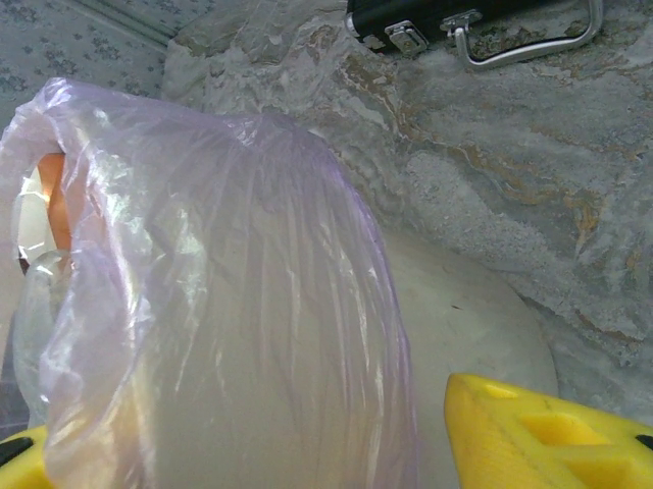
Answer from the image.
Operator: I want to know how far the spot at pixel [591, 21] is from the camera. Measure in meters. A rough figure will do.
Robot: 0.28 m
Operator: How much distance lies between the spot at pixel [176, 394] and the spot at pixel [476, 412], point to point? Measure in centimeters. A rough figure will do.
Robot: 5 cm
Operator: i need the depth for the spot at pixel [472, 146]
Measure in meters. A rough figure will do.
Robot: 0.34 m
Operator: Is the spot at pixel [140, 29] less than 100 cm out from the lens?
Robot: Yes
